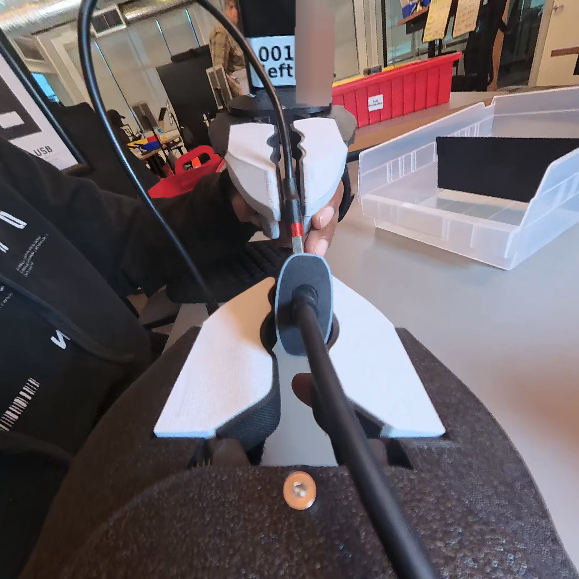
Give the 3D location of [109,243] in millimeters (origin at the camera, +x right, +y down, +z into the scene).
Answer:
(-211, -53, 336)

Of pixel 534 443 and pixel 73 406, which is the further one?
pixel 73 406

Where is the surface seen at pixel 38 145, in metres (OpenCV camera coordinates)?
(-0.488, -0.280, 0.570)

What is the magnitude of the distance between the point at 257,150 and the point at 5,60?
2.294 ft

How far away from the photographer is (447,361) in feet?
0.669

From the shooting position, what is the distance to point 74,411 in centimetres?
21.4

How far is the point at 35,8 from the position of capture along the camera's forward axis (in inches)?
171.41

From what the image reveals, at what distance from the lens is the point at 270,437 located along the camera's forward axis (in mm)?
194

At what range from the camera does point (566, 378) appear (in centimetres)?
17.1

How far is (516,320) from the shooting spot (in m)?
0.216

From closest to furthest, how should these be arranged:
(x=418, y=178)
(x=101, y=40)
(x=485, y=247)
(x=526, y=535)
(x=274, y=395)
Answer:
(x=526, y=535)
(x=274, y=395)
(x=485, y=247)
(x=418, y=178)
(x=101, y=40)

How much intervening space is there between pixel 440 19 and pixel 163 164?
12.863 feet

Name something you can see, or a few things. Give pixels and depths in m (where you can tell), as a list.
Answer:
- hub [303, 310]: 0.076 m
- usb cable [293, 214]

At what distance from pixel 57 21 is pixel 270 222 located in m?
7.085

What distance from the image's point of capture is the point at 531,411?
162mm

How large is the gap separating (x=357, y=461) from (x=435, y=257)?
310mm

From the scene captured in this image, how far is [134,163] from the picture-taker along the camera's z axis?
104.9 centimetres

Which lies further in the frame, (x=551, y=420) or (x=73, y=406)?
(x=73, y=406)
